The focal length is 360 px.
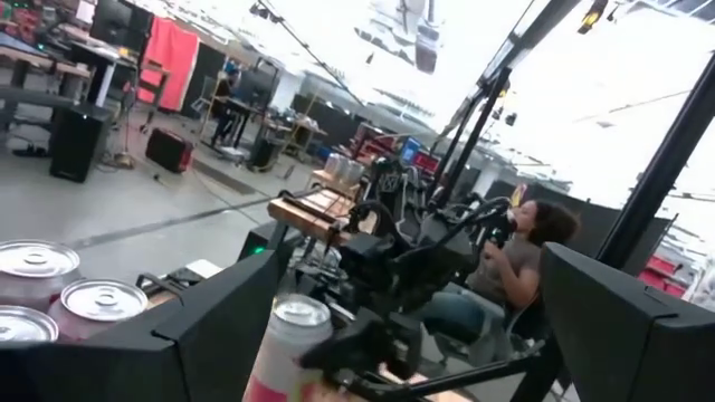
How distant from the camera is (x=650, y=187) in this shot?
0.583m

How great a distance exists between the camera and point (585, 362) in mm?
81

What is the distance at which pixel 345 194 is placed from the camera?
2.368 metres

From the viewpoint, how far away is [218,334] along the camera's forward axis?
0.236 feet

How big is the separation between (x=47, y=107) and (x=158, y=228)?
5.908ft

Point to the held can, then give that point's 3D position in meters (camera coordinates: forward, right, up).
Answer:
(284, 346), at (0.315, -0.066, -0.125)

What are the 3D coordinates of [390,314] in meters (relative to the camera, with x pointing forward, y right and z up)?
(0.369, 0.031, -0.113)

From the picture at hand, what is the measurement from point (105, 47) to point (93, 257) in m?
2.578

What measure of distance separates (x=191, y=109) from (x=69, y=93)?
2.117m

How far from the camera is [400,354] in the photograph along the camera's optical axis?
0.353m

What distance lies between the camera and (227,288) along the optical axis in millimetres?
78

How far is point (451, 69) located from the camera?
5.094 metres

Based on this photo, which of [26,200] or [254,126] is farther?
[254,126]

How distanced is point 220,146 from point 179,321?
19.487 feet

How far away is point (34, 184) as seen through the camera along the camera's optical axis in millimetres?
2690

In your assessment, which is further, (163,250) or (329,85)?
(329,85)

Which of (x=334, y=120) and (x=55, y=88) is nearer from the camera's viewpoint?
(x=55, y=88)

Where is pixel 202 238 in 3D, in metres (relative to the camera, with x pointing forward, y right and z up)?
(3.022, -1.316, -0.289)
